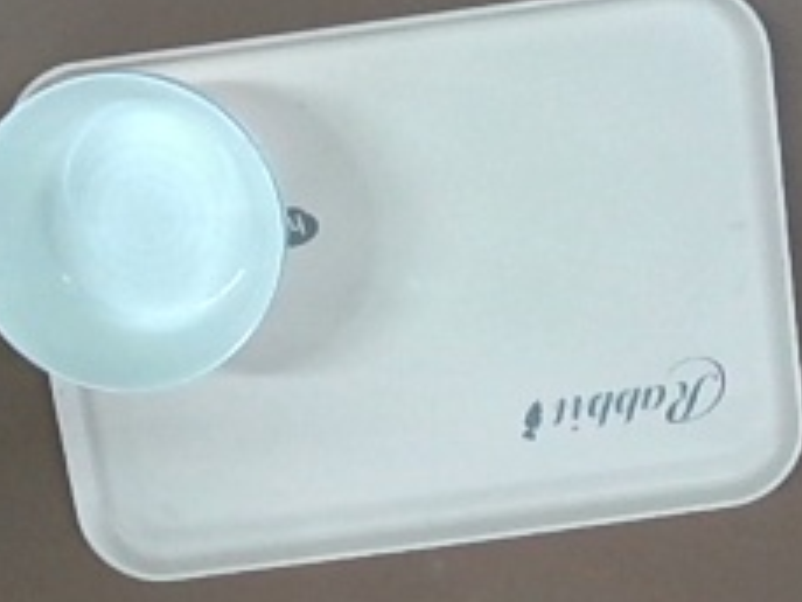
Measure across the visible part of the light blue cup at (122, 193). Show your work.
Physical span ≈ 12.2 cm
Opposite edges: (122, 71), (122, 390)
Span in the image = 390 − 71 = 319 px
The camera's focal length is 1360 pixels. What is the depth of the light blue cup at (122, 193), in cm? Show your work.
Depth = focal length × physical span ÷ span in the image = 1360 × 12.2 ÷ 319 = 52.0 cm
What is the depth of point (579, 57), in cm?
54.5
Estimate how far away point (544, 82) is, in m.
0.546
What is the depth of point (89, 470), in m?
0.573
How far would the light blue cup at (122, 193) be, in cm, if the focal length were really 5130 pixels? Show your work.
Depth = focal length × physical span ÷ span in the image = 5130 × 12.2 ÷ 319 = 196.2 cm
